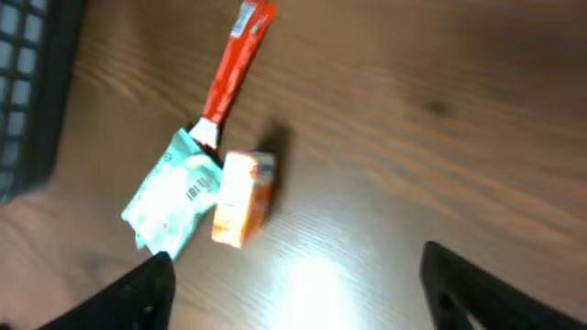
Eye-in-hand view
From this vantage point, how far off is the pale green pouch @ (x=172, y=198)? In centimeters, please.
29.1 centimeters
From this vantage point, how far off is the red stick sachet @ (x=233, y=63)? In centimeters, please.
28.1 centimeters
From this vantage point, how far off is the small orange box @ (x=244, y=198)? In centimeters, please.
23.2 centimeters
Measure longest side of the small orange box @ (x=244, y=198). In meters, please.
0.079 meters
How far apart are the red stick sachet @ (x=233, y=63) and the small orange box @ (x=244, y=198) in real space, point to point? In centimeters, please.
13.3 centimeters
